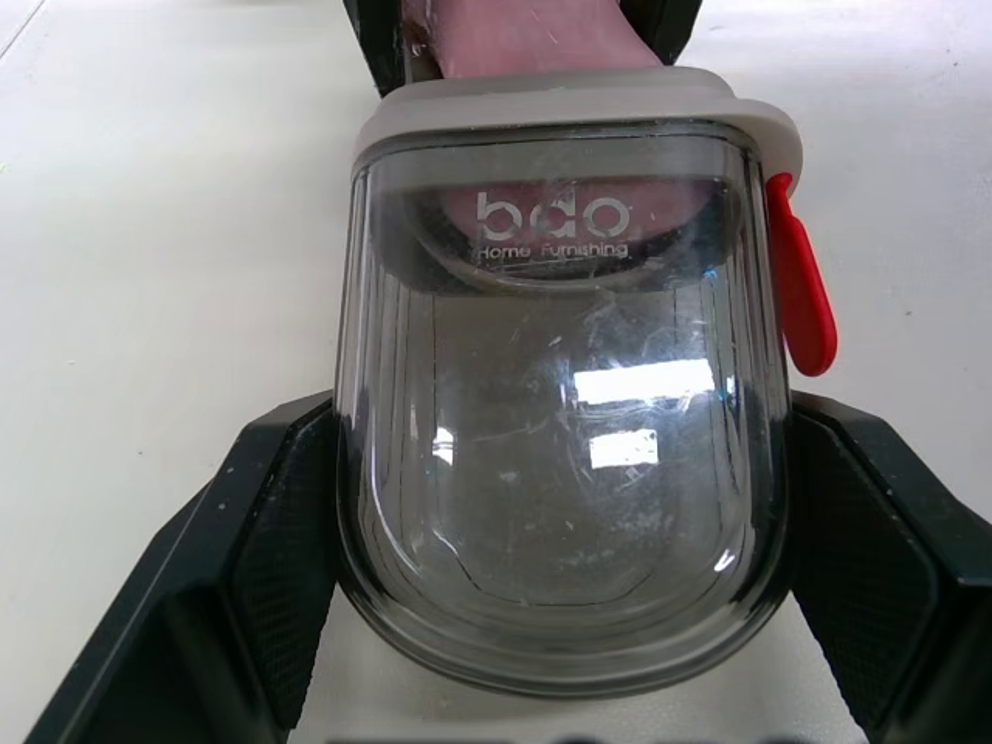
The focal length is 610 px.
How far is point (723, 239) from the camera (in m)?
0.089
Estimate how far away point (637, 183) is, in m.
0.090
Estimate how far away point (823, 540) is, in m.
0.078
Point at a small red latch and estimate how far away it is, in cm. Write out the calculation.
Location: (803, 306)
Opposite edges: (772, 177), (821, 374)
Size in the image = sqrt((821 - 772)**2 + (374 - 177)**2) = 203 px
Physical size ~ 3.5 cm
Depth = focal length * physical size / size in the image = 610 * 3.5 / 203 = 10.5 cm
